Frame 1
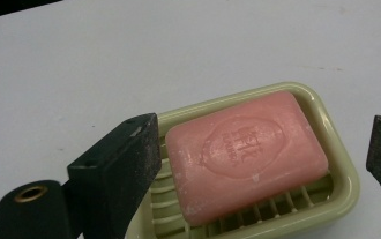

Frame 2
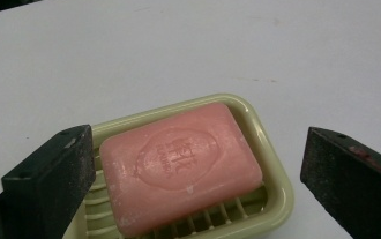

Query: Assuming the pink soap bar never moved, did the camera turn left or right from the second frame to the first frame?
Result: left
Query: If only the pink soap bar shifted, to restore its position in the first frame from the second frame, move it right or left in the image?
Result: right
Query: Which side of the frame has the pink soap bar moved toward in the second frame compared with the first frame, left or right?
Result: left
